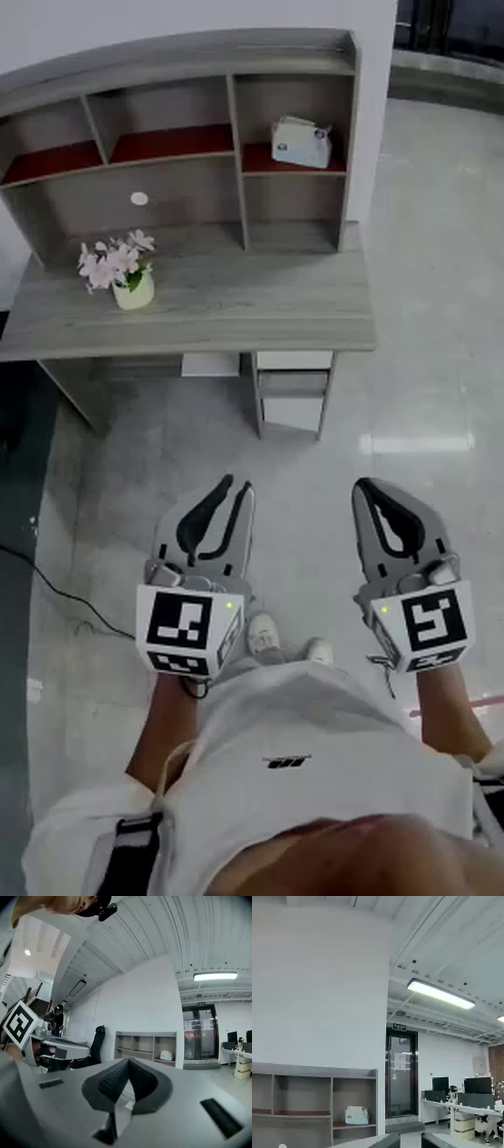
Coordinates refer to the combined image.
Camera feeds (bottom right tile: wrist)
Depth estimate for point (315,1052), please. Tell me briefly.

Roughly 0.91 m.

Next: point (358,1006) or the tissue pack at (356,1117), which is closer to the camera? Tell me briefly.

It looks like the tissue pack at (356,1117) is nearer.

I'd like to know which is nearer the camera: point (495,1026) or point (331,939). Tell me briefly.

Point (331,939) is in front.

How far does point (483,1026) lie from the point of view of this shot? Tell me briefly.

Close to 3.65 m.

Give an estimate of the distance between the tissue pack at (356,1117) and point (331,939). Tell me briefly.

About 1.31 m, straight-line.

